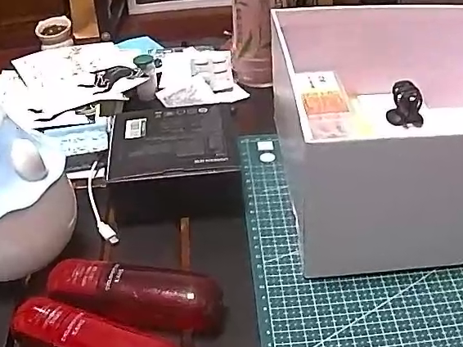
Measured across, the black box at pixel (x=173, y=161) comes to 100 millimeters.
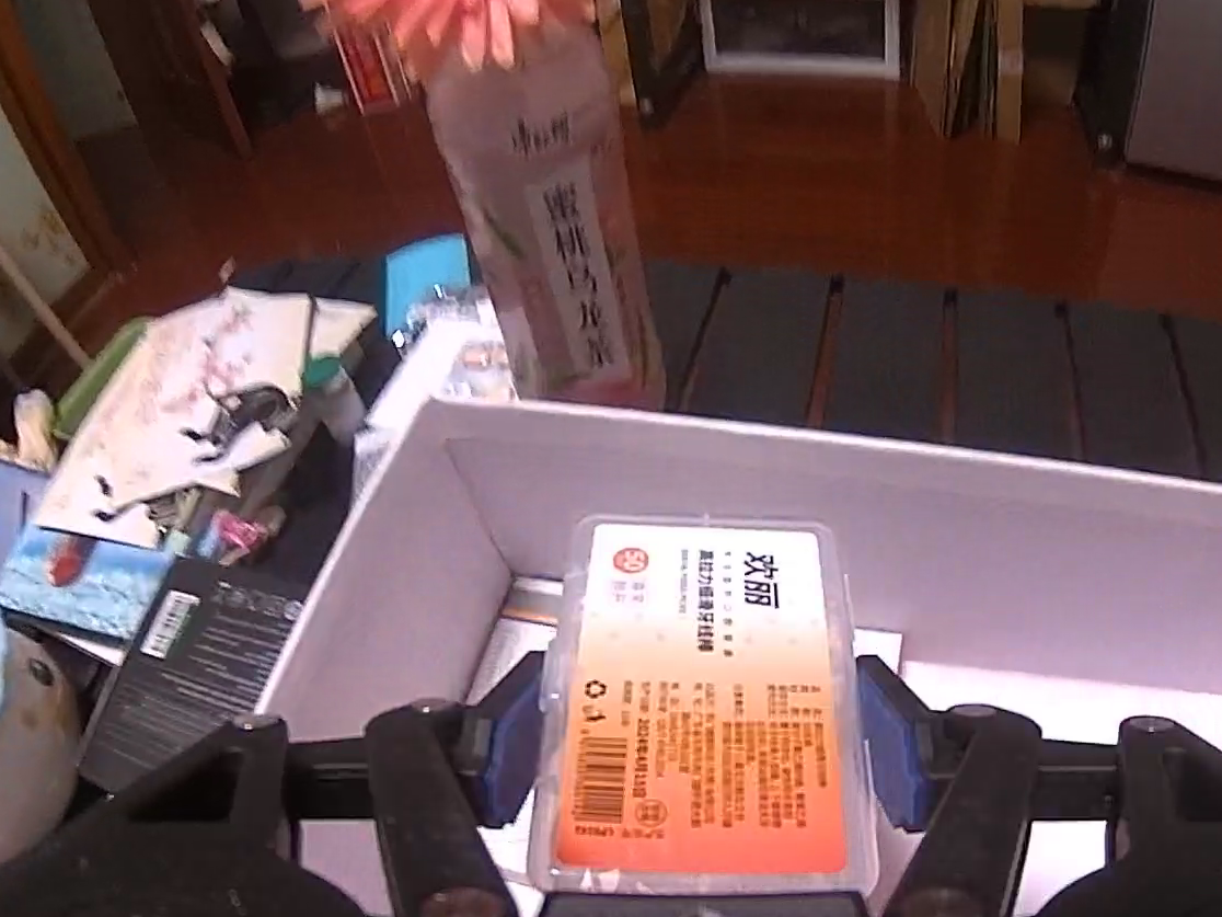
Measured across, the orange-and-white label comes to 42 millimeters.
